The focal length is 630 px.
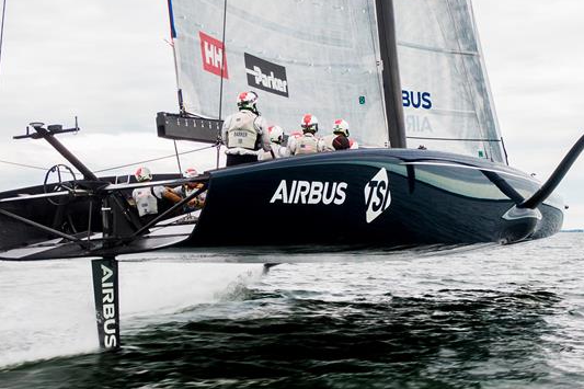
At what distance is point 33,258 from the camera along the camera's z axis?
6213 millimetres

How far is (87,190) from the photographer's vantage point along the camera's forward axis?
5887 millimetres

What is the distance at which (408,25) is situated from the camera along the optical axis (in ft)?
31.5

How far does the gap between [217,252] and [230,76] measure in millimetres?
2955

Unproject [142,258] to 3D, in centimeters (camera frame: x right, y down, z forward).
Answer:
(-156, 67, 685)

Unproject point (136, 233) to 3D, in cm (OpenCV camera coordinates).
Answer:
(-139, 35, 586)

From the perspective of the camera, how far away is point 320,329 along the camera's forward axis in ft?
25.3

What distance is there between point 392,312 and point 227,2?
16.0 feet

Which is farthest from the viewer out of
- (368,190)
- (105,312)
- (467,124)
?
(467,124)

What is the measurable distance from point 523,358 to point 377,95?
13.5 feet

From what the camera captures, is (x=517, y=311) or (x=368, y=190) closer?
(x=368, y=190)

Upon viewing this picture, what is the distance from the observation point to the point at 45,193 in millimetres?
6304

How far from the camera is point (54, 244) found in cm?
695

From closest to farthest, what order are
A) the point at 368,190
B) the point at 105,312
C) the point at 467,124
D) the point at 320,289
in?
the point at 368,190 < the point at 105,312 < the point at 467,124 < the point at 320,289

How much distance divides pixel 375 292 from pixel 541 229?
15.9ft

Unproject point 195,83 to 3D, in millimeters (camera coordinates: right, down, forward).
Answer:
(-1195, -1386, 7965)

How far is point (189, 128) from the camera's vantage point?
753 cm

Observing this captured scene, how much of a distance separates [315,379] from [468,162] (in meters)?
2.55

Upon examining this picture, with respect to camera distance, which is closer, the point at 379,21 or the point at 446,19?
the point at 379,21

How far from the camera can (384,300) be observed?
1088 cm

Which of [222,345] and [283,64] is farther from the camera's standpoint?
[283,64]

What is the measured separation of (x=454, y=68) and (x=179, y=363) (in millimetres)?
6307

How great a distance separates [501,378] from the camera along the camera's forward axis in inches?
194
